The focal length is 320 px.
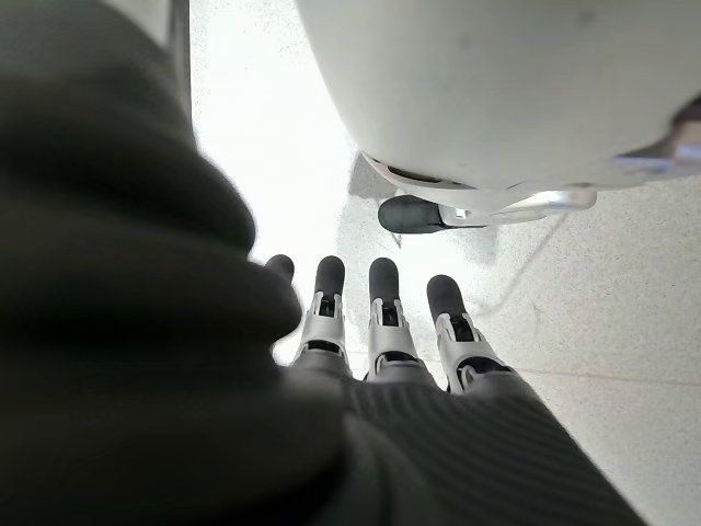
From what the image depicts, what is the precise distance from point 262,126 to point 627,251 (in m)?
0.626

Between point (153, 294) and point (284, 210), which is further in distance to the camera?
point (284, 210)

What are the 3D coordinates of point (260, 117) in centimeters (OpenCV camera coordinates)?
(-11.4, -27.1, 59.6)

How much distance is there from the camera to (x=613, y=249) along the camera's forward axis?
0.486 metres

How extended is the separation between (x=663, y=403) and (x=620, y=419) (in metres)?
0.065

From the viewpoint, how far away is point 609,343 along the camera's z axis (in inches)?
19.56

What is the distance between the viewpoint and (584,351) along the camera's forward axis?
50.7cm

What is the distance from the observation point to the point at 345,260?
583mm

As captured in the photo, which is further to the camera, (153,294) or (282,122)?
(282,122)

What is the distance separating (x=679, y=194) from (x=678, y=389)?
29.5cm

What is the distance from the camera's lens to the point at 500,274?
0.530 m

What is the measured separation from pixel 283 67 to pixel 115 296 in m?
0.639

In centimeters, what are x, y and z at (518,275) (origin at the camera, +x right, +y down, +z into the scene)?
(31.7, 1.6, 52.3)

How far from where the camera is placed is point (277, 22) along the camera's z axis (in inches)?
22.56

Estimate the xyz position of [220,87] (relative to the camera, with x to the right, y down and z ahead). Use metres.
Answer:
(-0.190, -0.334, 0.607)

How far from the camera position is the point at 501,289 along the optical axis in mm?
532

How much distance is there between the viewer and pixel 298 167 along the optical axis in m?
0.589

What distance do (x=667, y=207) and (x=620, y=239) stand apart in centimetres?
7.7

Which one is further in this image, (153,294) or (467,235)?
(467,235)

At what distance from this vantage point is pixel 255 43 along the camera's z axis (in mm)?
586

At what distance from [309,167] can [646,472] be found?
74.4cm
